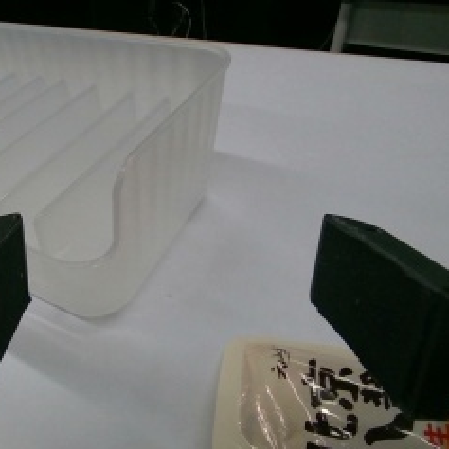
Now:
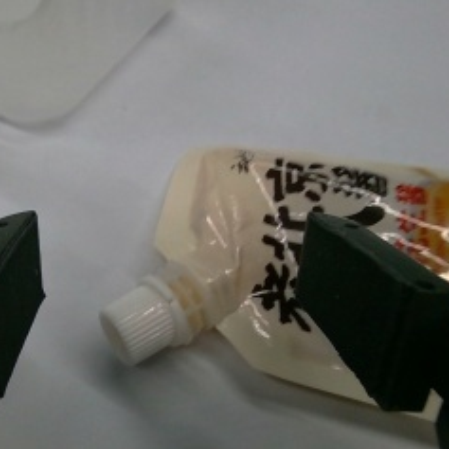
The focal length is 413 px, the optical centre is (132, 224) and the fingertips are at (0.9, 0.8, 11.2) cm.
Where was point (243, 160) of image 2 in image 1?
[280, 361]
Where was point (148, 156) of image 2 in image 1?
[196, 347]
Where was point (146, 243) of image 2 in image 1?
[202, 441]
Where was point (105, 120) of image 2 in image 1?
[155, 310]
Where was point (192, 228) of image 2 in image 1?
[243, 431]
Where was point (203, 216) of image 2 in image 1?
[252, 419]
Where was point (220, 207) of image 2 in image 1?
[266, 412]
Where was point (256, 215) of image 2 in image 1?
[298, 423]
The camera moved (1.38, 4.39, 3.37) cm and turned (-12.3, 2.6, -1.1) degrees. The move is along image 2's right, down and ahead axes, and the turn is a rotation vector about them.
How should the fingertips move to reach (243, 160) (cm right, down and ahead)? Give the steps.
In image 1: (280, 361)
Lens distortion: small
Corrected for the turn = (280, 361) rotated by (12.3, -2.6, 1.1) degrees = (251, 269)
Shift in y = 269 − 160 = 109 px
Pixels from centre = 269 − 224 = 45 px
Depth = (focal length × move down − pixels from centre × move ahead) / shift = (413 × 4.39 − 45 × 3.37) / 109 = (1813.07 − 151.65) / 109 = 1661.42 / 109 = 15.2 cm
Right of the camera = (x − centre x) × depth / focal length = (243 − 132) × 15.2 / 413 = 4.1 cm
Down from the camera = (y − centre y) × depth / focal length = (160 − 224) × 15.2 / 413 = -2.4 cm
Offset = (right, down, depth) − fingertips = (4.1, -2.4, 15.2) − (0.9, 0.8, 11.2) = (3.2, -3.2, 4.0) cm
Would the fingertips close on that exact spot? no
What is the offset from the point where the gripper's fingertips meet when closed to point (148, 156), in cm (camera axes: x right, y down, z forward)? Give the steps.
In image 1: (196, 347)
Lens distortion: small
Corrected for the turn = (196, 347) rotated by (12.3, -2.6, 1.1) degrees = (173, 255)
Shift in y = 255 − 156 = 99 px
Pixels from centre = 255 − 224 = 31 px
Depth = (focal length × move down − pixels from centre × move ahead) / shift = (413 × 4.39 − 31 × 3.37) / 99 = (1813.07 − 104.47) / 99 = 1708.6 / 99 = 17.3 cm
Right of the camera = (x − centre x) × depth / focal length = (148 − 132) × 17.3 / 413 = 0.7 cm
Down from the camera = (y − centre y) × depth / focal length = (156 − 224) × 17.3 / 413 = -2.8 cm
Offset = (right, down, depth) − fingertips = (0.7, -2.8, 17.3) − (0.9, 0.8, 11.2) = (-0.2, -3.6, 6.1) cm
Would the fingertips close on that exact spot? no
